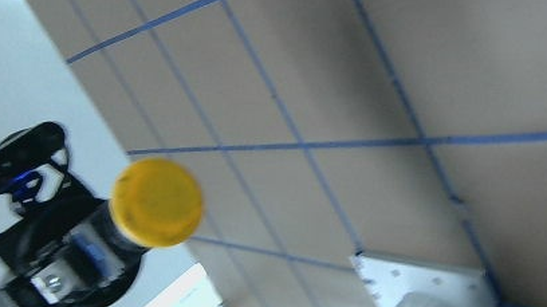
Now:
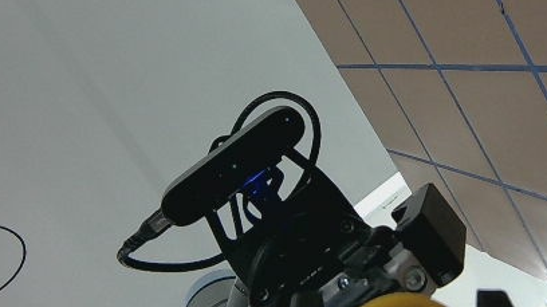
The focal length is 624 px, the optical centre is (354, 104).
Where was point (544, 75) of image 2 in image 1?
[313, 151]
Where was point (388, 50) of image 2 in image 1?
[176, 134]
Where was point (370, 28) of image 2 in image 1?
[158, 114]
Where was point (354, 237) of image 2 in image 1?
moved
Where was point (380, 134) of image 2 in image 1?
hidden
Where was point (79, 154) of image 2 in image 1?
out of view
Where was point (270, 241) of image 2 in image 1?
moved
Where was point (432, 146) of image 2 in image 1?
[222, 226]
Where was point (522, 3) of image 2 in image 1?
[289, 89]
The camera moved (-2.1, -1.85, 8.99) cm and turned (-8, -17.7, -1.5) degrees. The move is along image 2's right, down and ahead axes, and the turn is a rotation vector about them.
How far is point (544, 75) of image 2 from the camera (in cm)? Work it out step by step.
Same point in image 1: (313, 151)
Lens distortion: small
Corrected for the turn = (313, 151) rotated by (8, 17.7, 1.5) degrees = (509, 65)
Parallax in x = 509 − 544 = -35 px
Pixels from centre = 509 − 354 = 155 px
Depth = (focal length × move right − pixels from centre × move ahead) / parallax = (624 × (-2.1) − 155 × 8.99) / (-35) = (-1310.4 − 1393.45) / (-35) = -2703.85 / (-35) = 77.3 cm
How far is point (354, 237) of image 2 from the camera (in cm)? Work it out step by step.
Same point in image 1: it moved, so can't triangulate
Depth by eye ≈ 29.8 cm
